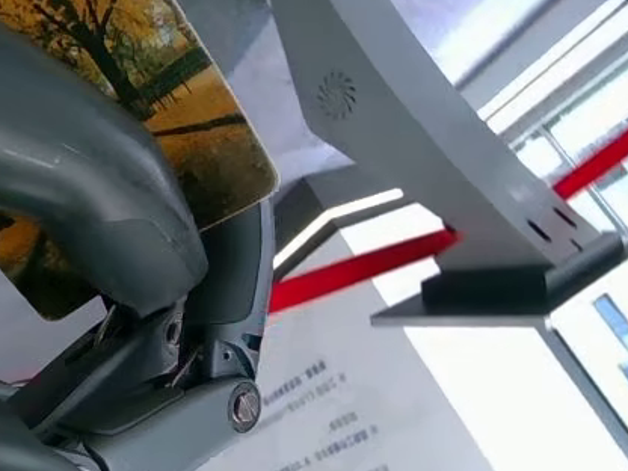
Q1. Where along the depth axis is pixel (583, 0), counting from the camera, in m?
A1. 3.56 meters

Q2. Find the distance between pixel (627, 343) and the camera. Answer in m.
A2. 4.54 meters

Q3. which of pixel (507, 86) and pixel (269, 55) does the camera see from farther away
A3. pixel (507, 86)

Q4. I'd like the distance from the camera to pixel (302, 411). Answer in m.
A4. 4.06 meters

Q5. the depth at pixel (476, 86), in m?
A5. 3.92 meters

